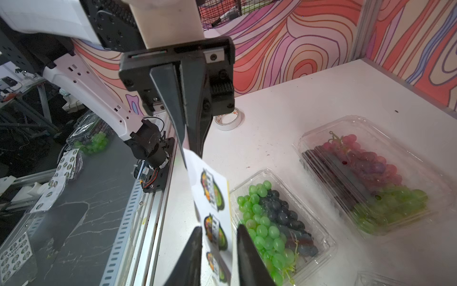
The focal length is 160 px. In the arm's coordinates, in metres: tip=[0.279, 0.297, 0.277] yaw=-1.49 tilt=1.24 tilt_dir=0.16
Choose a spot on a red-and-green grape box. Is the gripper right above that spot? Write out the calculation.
Red-and-green grape box: pixel (366, 178)
Where the gripper would land: (221, 234)
Error right in the picture ≈ 0.218 m
Error up in the picture ≈ 0.129 m
Picture right, in the arm's axes = (cos(yaw), sin(yaw)) = (cos(-1.49), sin(-1.49)) = (0.081, -0.997)
Picture up, in the arm's axes = (-sin(yaw), cos(yaw)) = (0.997, 0.081)
Move = error right × picture right + error up × picture up = 0.218 × (0.081, -0.997) + 0.129 × (0.997, 0.081) = (0.146, -0.207) m
Target = tip + move = (0.279, 0.297) + (0.146, -0.207) = (0.425, 0.090) m
Distance to move = √(0.146² + (-0.207)²) = 0.253 m
Lined up (within 0.02 m)? 0.253 ≥ 0.02, so no
